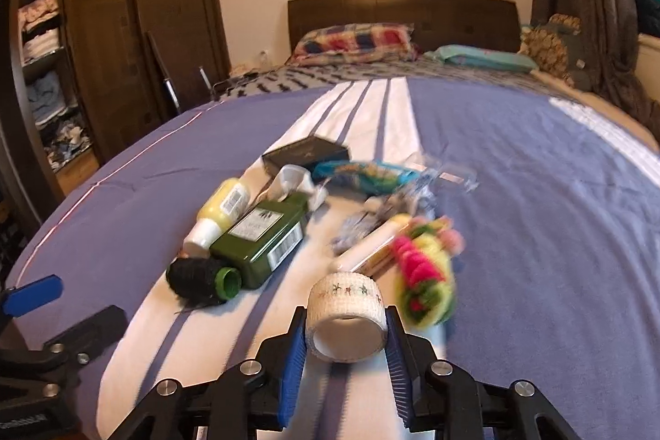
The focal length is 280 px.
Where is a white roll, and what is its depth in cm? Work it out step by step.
Location: (344, 321)
Edges: (306, 317), (385, 317)
Apparent size = 385 − 306 = 79 px
Physical size ≈ 3.1 cm
Depth = focal length × physical size ÷ apparent size = 280 × 3.1 ÷ 79 = 11.0 cm
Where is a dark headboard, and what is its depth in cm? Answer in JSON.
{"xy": [444, 16], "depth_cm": 119.5}
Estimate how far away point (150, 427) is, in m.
0.050
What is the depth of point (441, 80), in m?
0.664
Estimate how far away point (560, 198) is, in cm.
19.7
